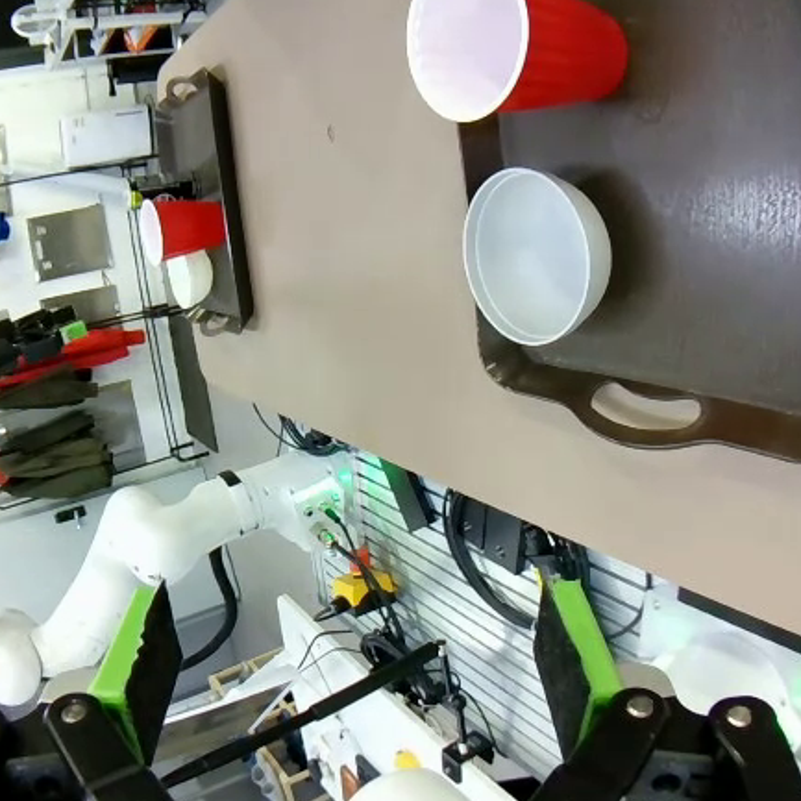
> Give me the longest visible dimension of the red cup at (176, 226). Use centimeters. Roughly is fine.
Around 13 centimeters long.
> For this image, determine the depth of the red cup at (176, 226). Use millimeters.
I'd say 900 millimeters.
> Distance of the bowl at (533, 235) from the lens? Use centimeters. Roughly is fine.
About 45 centimeters from the camera.
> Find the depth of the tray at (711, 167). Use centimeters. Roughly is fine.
Looks like 32 centimeters.
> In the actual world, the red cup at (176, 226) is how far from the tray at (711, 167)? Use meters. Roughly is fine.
Just about 0.74 meters.
